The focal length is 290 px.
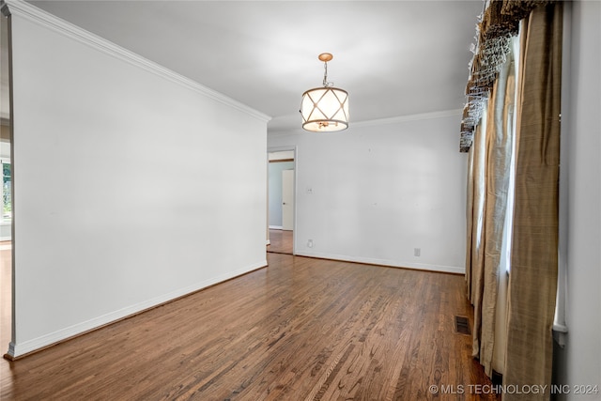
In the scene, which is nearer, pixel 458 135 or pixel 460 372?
pixel 460 372

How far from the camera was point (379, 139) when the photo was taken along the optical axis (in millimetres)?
5203

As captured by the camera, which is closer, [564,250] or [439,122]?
[564,250]

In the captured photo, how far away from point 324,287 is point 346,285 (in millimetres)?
344

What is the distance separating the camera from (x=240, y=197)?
450cm

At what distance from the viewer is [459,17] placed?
224cm

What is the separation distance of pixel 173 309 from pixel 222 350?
44.4 inches

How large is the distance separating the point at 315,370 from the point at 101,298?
2069mm

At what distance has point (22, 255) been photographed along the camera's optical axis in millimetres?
2205

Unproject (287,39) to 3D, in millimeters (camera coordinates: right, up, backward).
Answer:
(-111, 1401, -2566)

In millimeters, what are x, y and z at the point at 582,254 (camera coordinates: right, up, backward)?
(975, -185, -1017)

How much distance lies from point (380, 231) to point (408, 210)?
59 centimetres

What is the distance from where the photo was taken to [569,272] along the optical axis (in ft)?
3.69

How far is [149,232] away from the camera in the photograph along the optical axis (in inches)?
125

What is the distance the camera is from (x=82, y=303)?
8.40 ft

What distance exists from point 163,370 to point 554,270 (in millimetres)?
2346

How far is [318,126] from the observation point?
2.80m

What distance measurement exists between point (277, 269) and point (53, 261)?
306cm

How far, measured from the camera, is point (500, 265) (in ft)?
6.00

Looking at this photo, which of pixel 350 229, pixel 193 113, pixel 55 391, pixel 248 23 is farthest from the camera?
pixel 350 229

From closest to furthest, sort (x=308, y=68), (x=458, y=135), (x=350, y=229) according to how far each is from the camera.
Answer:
(x=308, y=68) → (x=458, y=135) → (x=350, y=229)

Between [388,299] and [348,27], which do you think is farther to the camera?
[388,299]

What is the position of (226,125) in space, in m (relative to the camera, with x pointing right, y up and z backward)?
(-1.06, 1.08, -4.21)
